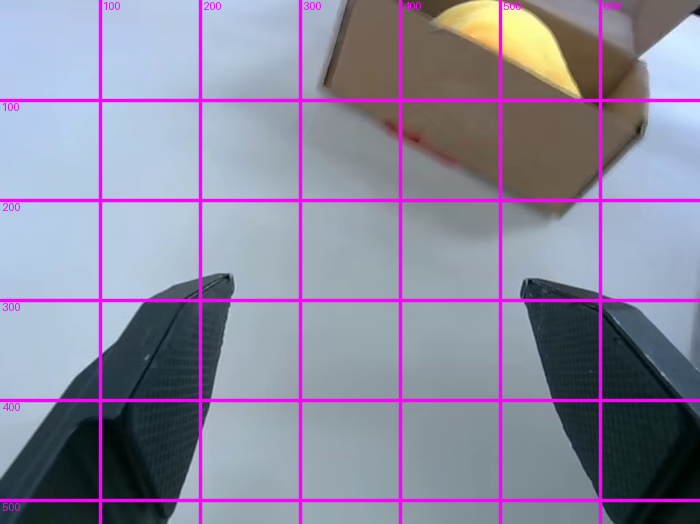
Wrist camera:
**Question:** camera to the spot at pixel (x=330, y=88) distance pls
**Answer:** 24.5 cm

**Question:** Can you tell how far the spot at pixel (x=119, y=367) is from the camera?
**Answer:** 6.1 cm

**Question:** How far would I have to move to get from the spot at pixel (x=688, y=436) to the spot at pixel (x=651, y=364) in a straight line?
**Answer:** 1.0 cm

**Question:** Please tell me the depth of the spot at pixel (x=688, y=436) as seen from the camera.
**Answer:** 5.5 cm

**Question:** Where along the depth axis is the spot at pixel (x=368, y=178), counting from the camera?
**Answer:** 22.0 cm

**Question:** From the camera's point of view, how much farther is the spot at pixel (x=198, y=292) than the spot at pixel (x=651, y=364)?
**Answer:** 2.1 cm

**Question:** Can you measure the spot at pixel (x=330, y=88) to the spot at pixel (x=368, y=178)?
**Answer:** 6.5 cm

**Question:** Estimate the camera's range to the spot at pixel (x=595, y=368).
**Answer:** 7.3 cm

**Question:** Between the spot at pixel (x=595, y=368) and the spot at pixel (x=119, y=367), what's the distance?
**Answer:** 7.6 cm

